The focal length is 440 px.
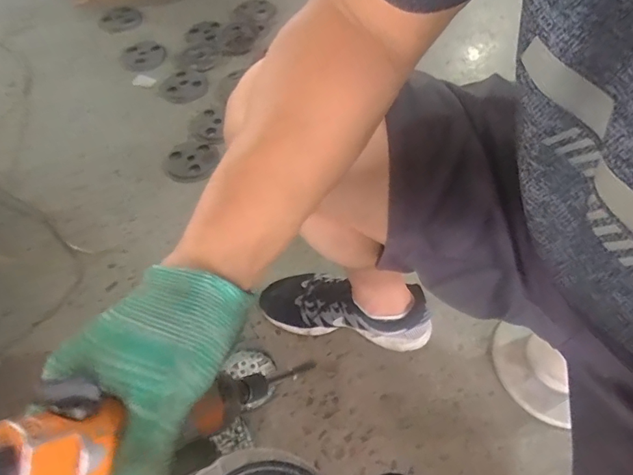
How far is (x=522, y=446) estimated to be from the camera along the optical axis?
2.192 ft

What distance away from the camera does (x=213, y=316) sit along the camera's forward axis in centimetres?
23.8

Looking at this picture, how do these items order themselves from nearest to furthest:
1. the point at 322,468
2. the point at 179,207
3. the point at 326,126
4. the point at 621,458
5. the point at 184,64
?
the point at 326,126, the point at 621,458, the point at 322,468, the point at 179,207, the point at 184,64

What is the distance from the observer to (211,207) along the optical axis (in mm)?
266

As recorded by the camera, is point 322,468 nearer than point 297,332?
Yes

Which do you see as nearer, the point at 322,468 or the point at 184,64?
the point at 322,468

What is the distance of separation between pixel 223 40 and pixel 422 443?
1104 mm

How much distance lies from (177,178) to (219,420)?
79.1 cm

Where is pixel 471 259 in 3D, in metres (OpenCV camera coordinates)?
(0.158, 0.022, 0.453)

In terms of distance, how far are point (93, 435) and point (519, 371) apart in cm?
68.6

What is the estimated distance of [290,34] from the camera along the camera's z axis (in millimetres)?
330

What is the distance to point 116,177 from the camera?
0.995 metres

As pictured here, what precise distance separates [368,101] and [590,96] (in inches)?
5.68

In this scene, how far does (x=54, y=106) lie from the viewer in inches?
43.44

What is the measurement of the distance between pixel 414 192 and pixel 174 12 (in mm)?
1247

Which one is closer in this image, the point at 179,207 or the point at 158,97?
the point at 179,207

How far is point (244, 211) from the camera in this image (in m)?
0.274

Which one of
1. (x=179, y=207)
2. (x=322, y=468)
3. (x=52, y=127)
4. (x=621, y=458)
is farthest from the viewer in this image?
(x=52, y=127)

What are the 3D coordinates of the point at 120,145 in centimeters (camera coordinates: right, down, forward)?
(-45.6, -21.4, 103.7)

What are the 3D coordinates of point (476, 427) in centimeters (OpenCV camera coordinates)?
(24.6, 29.4, 68.7)

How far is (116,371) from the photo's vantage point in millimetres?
218

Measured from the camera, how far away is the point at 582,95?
23.2 cm

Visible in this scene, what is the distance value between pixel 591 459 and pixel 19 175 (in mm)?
1141
